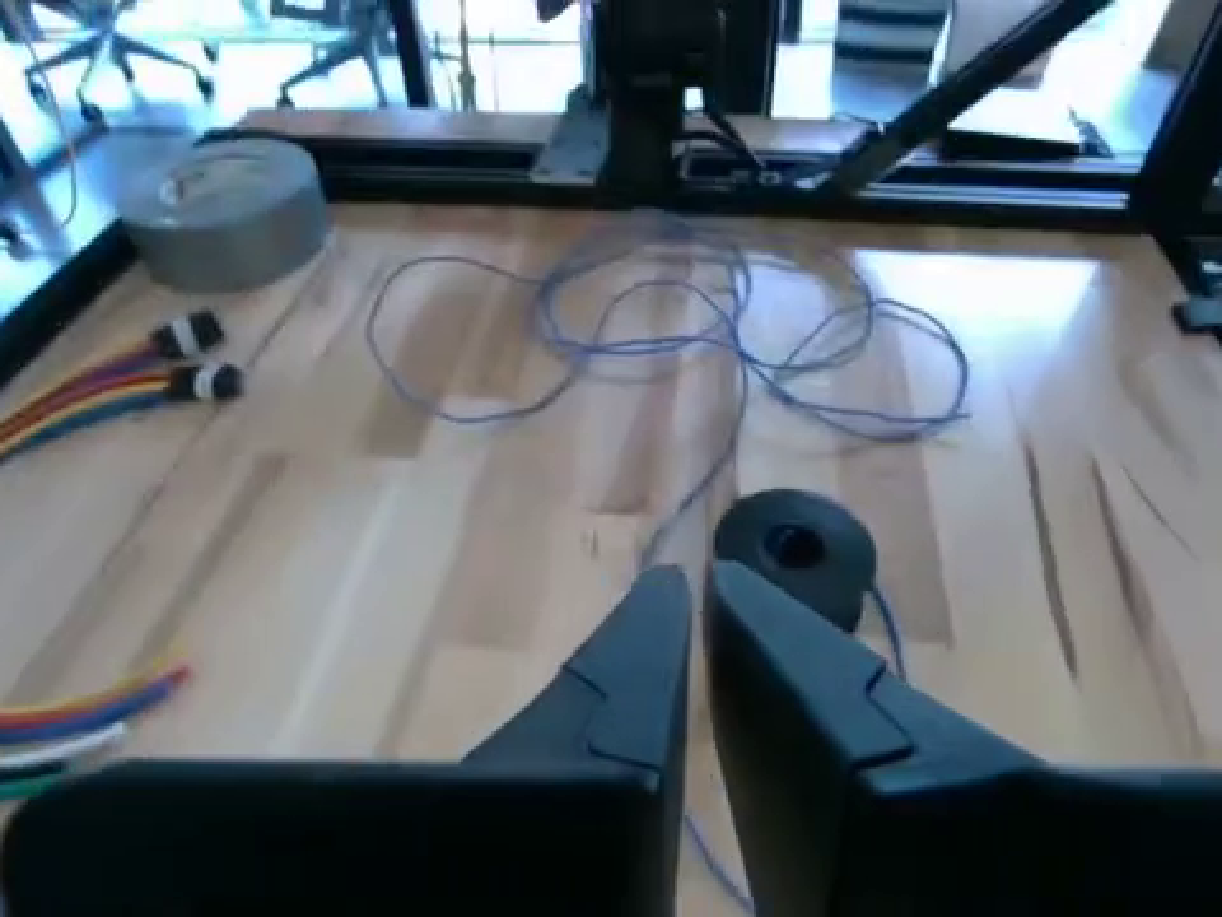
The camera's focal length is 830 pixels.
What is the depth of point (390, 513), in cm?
41.7
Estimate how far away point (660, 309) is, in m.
0.538
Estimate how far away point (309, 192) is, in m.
0.581
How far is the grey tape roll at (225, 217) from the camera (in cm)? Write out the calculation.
Physical size ~ 13.2 cm
Edge pixels: (144, 258), (317, 172)
Size in pixels = sqrt((317 - 144)**2 + (258 - 172)**2) = 193 px
Distance = focal length * physical size / size in pixels = 830 * 13.2 / 193 = 56.8 cm
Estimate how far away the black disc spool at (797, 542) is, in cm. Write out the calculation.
Physical size ~ 6.8 cm
Edge pixels: (733, 506), (873, 585)
Size in pixels = sqrt((873 - 733)**2 + (585 - 506)**2) = 161 px
Distance = focal length * physical size / size in pixels = 830 * 6.8 / 161 = 35.1 cm
